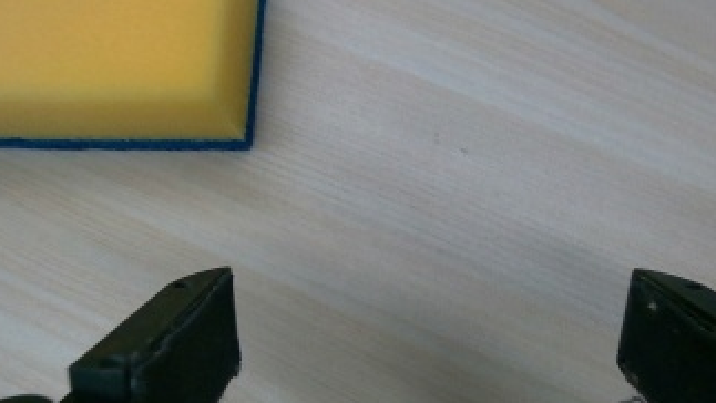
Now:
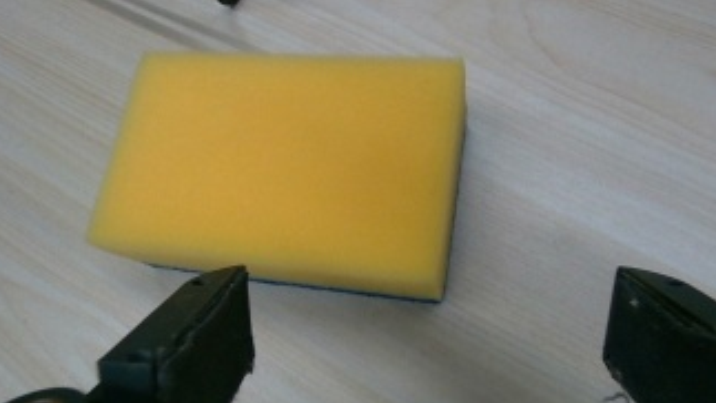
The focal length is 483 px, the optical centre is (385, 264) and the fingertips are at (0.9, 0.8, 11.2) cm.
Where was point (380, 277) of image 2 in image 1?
[153, 96]
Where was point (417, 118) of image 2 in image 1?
out of view
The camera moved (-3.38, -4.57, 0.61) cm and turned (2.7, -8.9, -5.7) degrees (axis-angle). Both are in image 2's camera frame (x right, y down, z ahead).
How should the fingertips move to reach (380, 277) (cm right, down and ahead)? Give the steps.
Same point in image 1: (153, 96)
Lens distortion: small
Without the rotation = (153, 96) rotated by (-2.7, 8.9, 5.7) degrees = (257, 113)
Parallax in y = 113 - 277 = -164 px
Pixels from centre = 113 - 264 = -151 px
Depth = (focal length × move down - pixels from centre × move ahead) / parallax = (483 × (-4.57) - (-151) × 0.61) / (-164) = (-2207.31 - (-92.11)) / (-164) = -2115.2 / (-164) = 12.9 cm
Right of the camera = (x - centre x) × depth / focal length = (380 - 385) × 12.9 / 483 = -0.1 cm
Down from the camera = (y - centre y) × depth / focal length = (277 - 264) × 12.9 / 483 = 0.3 cm
From the fingertips = (right, down, depth) - fingertips = (-0.1, 0.3, 12.9) - (0.9, 0.8, 11.2) = (-1.0, -0.5, 1.7) cm
If I closed now, would that point be between the fingertips? no
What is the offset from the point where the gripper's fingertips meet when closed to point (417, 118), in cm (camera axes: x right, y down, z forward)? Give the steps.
Same point in image 1: out of view, so can't triangulate
Depth by eye ≈ 14.0 cm
Right of the camera = (x - centre x) × depth / focal length = (417 - 385) × 14.0 / 483 = 0.9 cm
Down from the camera = (y - centre y) × depth / focal length = (118 - 264) × 14.0 / 483 = -4.2 cm
From the fingertips = (right, down, depth) - fingertips = (0.9, -4.2, 14.0) - (0.9, 0.8, 11.2) = (0.0, -5.0, 2.8) cm
If I closed now, would that point be between the fingertips? no
